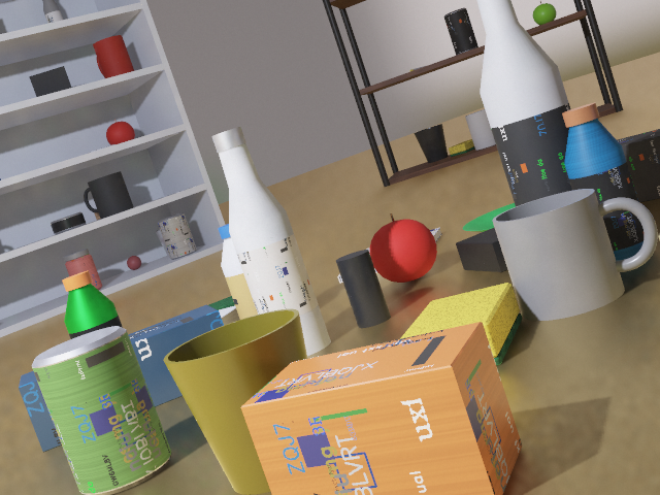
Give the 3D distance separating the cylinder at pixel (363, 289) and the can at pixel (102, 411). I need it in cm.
33.4
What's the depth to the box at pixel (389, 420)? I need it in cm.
44.1
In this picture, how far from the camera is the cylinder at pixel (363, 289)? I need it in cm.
88.8
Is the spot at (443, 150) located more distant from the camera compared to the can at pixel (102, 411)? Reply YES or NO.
YES
